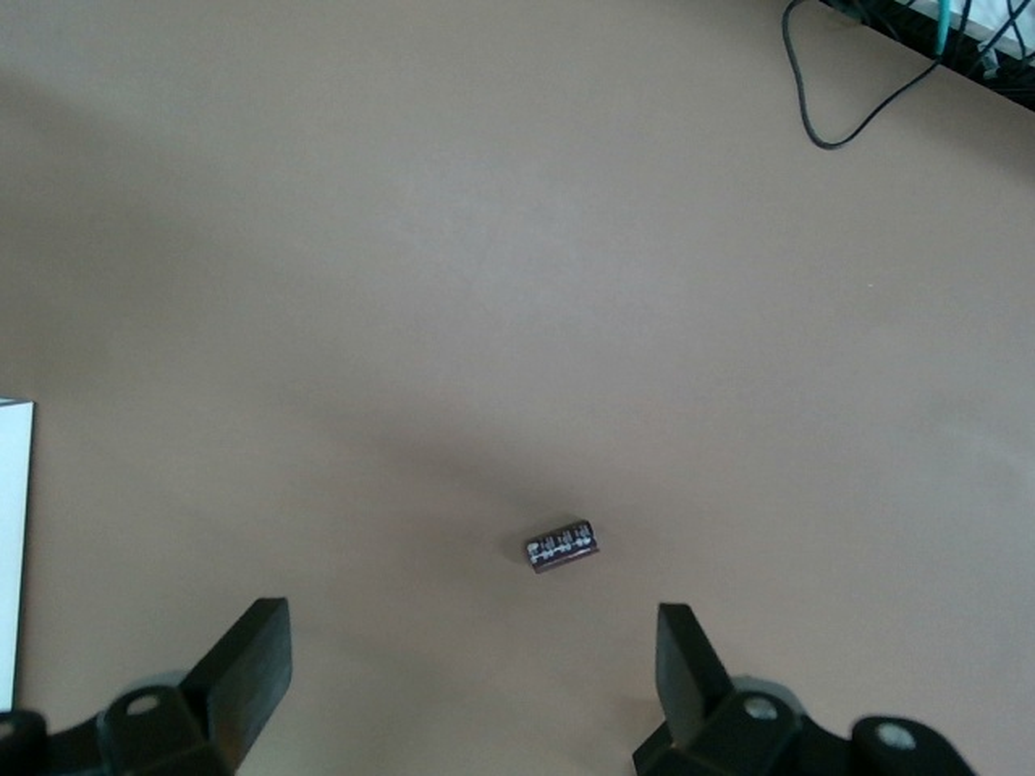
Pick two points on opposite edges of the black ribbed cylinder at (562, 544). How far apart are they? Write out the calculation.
True size ≈ 6.5 cm
Edge pixels: (526, 558), (594, 533)
Apparent size = √((594 − 526)² + (558 − 533)²) = 72 px
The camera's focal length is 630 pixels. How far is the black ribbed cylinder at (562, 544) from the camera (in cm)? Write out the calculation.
Distance = focal length × true size ÷ apparent size = 630 × 6.5 ÷ 72 = 56.9 cm
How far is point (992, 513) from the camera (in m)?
0.59
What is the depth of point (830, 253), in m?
0.56
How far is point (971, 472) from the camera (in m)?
0.59
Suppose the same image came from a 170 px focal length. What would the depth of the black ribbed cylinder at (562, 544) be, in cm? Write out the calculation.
Distance = focal length × true size ÷ apparent size = 170 × 6.5 ÷ 72 = 15.3 cm
